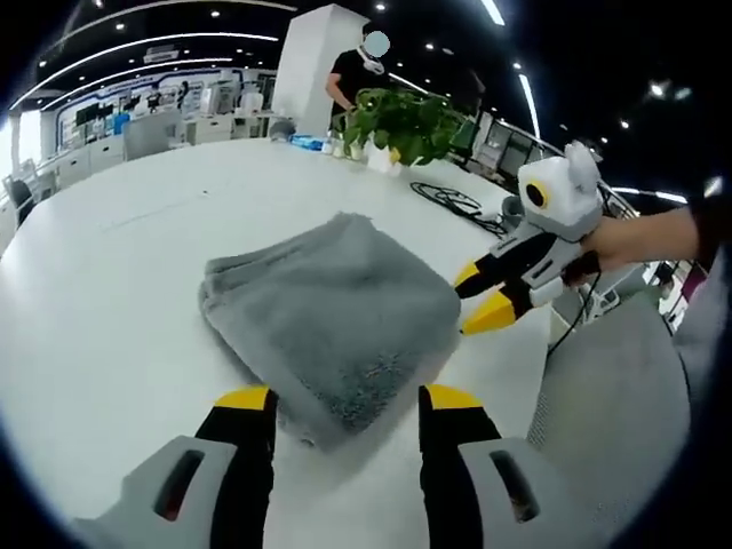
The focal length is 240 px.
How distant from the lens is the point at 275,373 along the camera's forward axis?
0.12m

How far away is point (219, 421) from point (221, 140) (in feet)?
9.21

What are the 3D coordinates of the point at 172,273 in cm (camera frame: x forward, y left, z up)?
(20.9, 20.3, 0.6)

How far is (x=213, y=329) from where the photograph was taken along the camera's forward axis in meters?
0.17

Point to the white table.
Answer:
(103,286)

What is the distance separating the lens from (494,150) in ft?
15.90

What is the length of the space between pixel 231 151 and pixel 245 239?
0.58 metres

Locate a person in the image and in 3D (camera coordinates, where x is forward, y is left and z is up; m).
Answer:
[349, 74], at (1.179, 0.053, 1.346)

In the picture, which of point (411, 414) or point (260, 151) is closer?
point (411, 414)

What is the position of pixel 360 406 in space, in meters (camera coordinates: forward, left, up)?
(0.129, -0.002, -0.075)

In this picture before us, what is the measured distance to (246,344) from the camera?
13.2 centimetres

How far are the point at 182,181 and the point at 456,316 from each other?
57.6 cm

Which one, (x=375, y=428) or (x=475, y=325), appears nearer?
(x=375, y=428)

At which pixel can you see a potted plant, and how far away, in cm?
[395,120], 55.5 cm

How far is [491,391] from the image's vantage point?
0.19m

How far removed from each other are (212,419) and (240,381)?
0.10 m

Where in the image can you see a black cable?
(452,204)

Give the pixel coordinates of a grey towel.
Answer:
(326,309)

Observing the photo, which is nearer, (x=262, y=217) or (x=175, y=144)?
(x=262, y=217)

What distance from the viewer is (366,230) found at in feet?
0.78

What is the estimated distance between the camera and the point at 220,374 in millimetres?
150

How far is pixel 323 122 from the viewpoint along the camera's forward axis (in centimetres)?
271.4
